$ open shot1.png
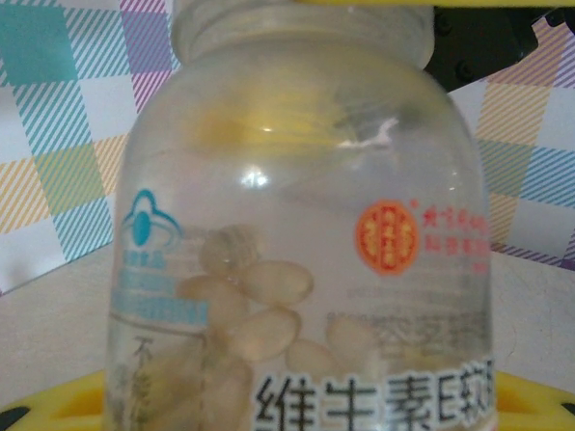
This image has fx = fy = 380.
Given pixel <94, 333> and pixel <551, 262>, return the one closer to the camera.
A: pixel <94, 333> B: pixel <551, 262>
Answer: A
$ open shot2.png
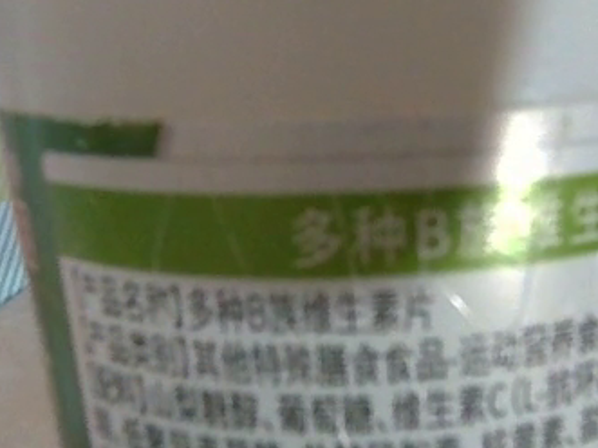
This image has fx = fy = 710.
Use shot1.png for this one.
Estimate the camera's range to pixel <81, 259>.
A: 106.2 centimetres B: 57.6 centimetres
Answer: B
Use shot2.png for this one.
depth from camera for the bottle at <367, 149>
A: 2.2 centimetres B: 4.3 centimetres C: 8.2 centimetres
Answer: B
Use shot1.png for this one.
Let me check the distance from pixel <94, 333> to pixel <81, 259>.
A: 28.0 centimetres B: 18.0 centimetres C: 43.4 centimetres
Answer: B
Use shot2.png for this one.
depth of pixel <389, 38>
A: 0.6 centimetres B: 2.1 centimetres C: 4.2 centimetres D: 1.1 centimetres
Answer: C
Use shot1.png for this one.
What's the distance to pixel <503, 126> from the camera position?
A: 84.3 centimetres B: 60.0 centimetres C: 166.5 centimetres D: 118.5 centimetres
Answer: B
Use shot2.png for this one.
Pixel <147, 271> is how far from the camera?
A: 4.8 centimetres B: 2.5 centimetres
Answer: A
